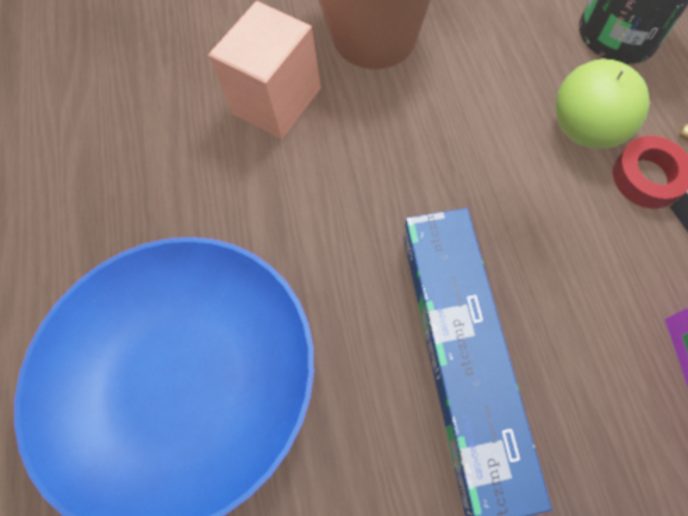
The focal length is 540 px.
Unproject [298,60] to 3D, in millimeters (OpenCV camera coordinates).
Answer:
(-33, -146, 394)

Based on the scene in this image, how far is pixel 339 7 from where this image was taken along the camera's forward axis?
387mm

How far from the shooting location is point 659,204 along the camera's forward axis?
393 millimetres

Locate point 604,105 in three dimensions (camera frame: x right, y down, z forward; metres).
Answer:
(0.188, -0.110, 0.368)

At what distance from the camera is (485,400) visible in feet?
1.061

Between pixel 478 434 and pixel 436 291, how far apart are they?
8.8 centimetres

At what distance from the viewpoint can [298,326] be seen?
0.356 metres

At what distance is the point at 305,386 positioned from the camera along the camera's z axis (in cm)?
33.9

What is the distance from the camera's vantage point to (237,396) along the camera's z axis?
369 mm

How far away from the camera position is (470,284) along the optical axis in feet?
1.141

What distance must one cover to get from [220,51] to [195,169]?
0.097 metres

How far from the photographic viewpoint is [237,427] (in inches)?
14.29
